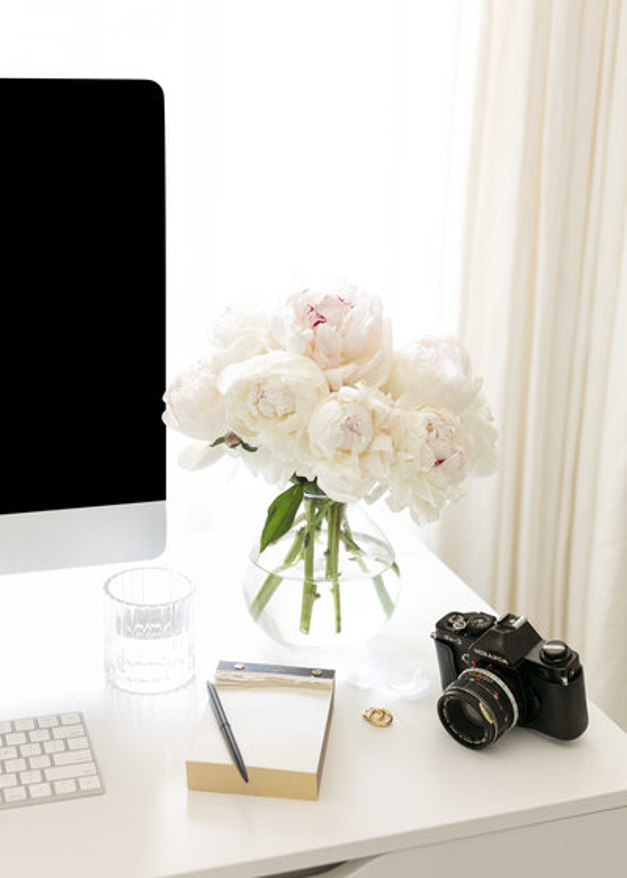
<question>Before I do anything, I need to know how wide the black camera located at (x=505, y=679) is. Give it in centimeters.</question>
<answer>13.5 cm</answer>
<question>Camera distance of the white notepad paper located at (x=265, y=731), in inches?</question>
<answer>50.1 in</answer>
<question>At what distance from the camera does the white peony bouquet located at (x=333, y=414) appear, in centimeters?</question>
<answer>126.4 cm</answer>
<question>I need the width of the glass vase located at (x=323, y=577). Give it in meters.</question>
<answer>0.137 m</answer>
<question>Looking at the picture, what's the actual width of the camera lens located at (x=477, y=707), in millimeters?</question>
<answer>61 mm</answer>
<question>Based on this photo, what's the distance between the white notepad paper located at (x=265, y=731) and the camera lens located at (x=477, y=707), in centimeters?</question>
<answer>17.4 cm</answer>
